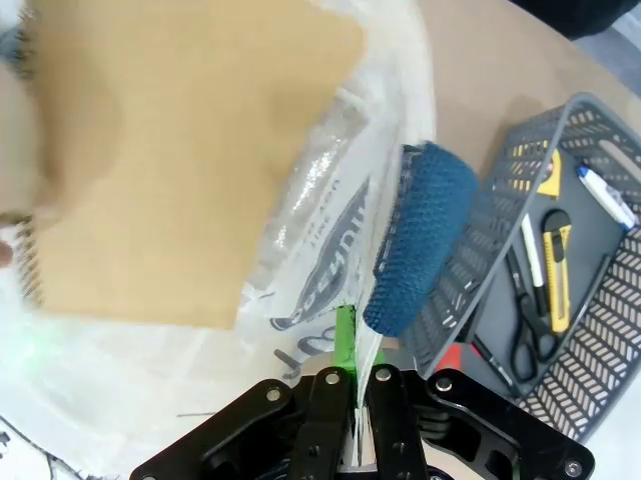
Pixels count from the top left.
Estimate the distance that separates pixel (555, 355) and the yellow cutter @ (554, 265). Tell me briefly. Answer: 11.3 cm
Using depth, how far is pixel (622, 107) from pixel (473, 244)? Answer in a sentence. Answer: That's roughly 28.8 cm.
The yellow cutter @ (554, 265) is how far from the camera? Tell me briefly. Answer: 33.2 cm.
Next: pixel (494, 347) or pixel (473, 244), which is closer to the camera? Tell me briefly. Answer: Pixel (473, 244), I think.
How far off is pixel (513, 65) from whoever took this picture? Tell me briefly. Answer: About 31.4 cm from the camera.
